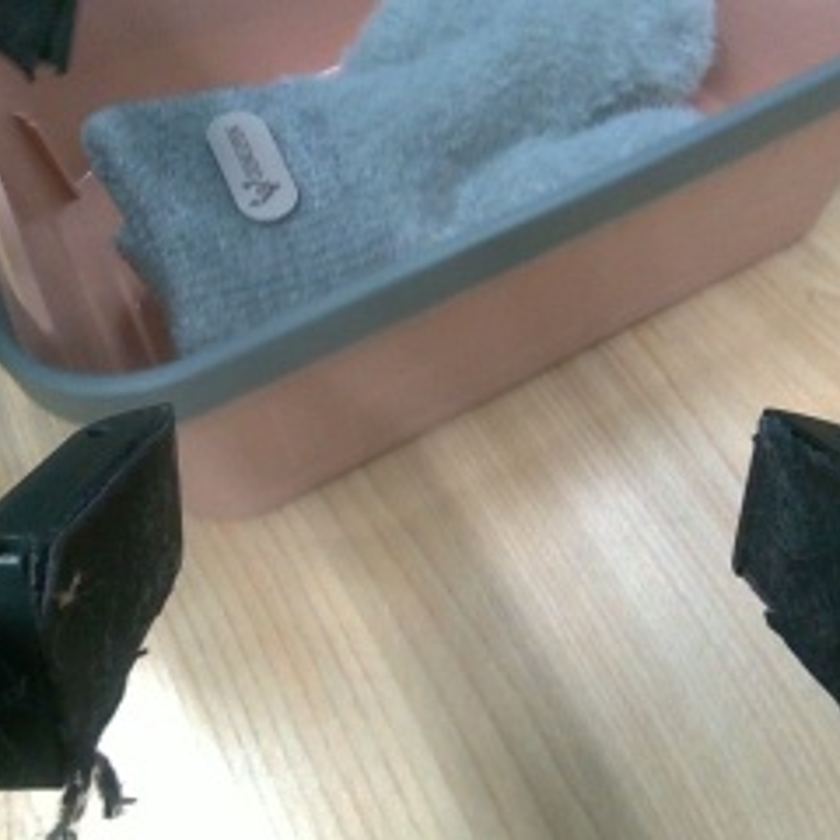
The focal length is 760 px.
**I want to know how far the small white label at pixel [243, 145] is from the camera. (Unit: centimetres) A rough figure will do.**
It's 20 centimetres away.

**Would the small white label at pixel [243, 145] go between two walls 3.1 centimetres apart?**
yep

